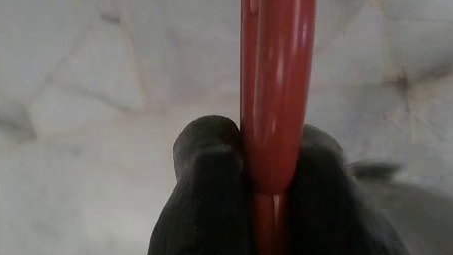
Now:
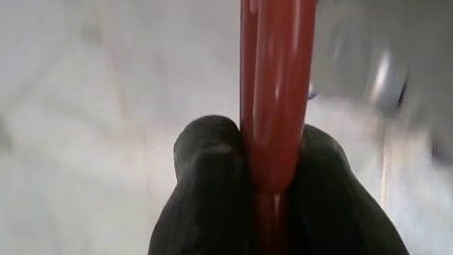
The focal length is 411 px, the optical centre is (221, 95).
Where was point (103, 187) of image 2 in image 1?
[124, 172]
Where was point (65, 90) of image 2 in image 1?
[86, 74]
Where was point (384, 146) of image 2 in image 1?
[404, 97]
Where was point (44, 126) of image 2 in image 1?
[66, 112]
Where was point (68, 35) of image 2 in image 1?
[88, 22]
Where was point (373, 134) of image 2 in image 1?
[391, 85]
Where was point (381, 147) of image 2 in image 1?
[401, 98]
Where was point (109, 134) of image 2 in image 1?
[128, 115]
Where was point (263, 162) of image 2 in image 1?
on the gripper
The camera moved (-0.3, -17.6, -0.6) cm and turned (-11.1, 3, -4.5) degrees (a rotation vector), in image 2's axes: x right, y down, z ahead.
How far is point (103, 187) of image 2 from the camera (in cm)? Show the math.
In image 1: (124, 172)
Lens distortion: small
Corrected for the turn = (124, 172) rotated by (11.1, -3, 4.5) degrees = (100, 83)
Disparity in y = 83 - 187 = -104 px
Pixels from centre = 83 - 95 = -12 px
Depth = (focal length · move down - pixels from centre · move ahead) / disparity = (411 · (-17.6) - (-12) · (-0.6)) / (-104) = (-7233.6 - 7.2) / (-104) = -7240.8 / (-104) = 69.6 cm
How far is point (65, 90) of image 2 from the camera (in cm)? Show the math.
In image 1: (86, 74)
Lens distortion: small
Corrected for the turn = (86, 74) rotated by (11.1, -3, 4.5) degrees = (62, -21)
Disparity in y = -21 - 90 = -111 px
Pixels from centre = -21 - 95 = -116 px
Depth = (focal length · move down - pixels from centre · move ahead) / disparity = (411 · (-17.6) - (-116) · (-0.6)) / (-111) = (-7233.6 - 69.6) / (-111) = -7303.2 / (-111) = 65.8 cm
